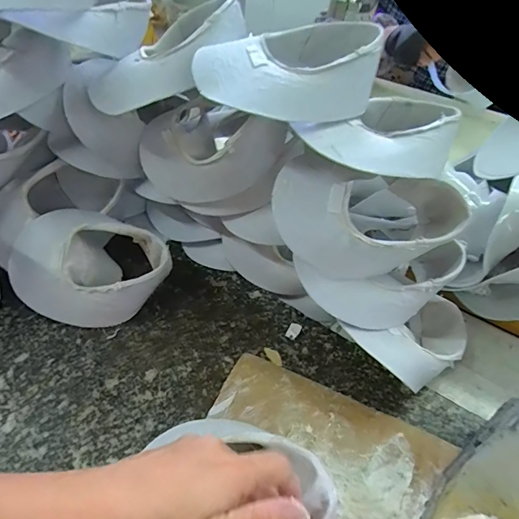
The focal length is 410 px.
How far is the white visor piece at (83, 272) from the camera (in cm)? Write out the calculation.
Opposite edges: (7, 267), (172, 267)
Physical size ≈ 17.4 cm
Apparent size = 172 - 7 = 165 px
Depth = focal length · physical size / apparent size = 410 · 17.4 / 165 = 43.2 cm
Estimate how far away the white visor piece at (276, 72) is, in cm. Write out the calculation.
Opposite edges: (191, 71), (382, 52)
Physical size ≈ 16.1 cm
Apparent size = √((382 - 191)² + (71 - 52)²) = 192 px
Depth = focal length · physical size / apparent size = 410 · 16.1 / 192 = 34.4 cm
